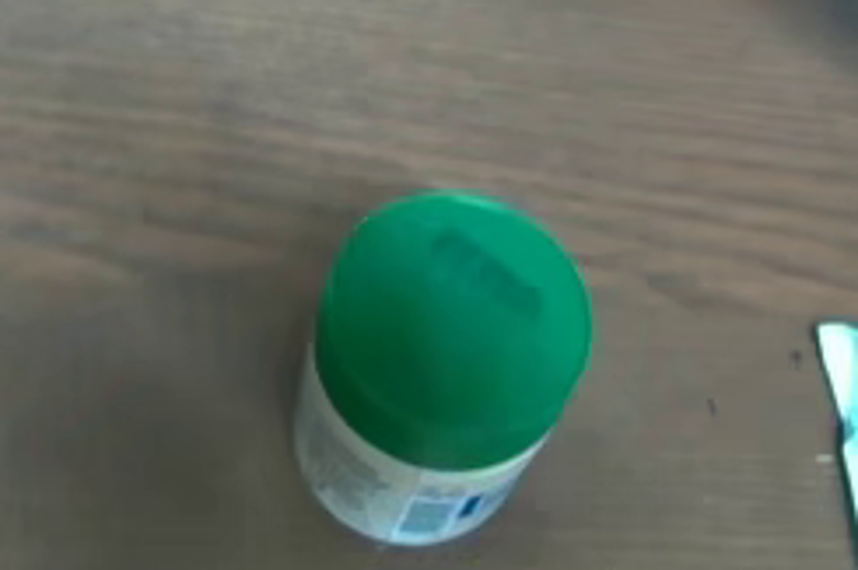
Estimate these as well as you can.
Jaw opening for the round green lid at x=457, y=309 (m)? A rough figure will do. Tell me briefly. 0.06 meters, roughly.
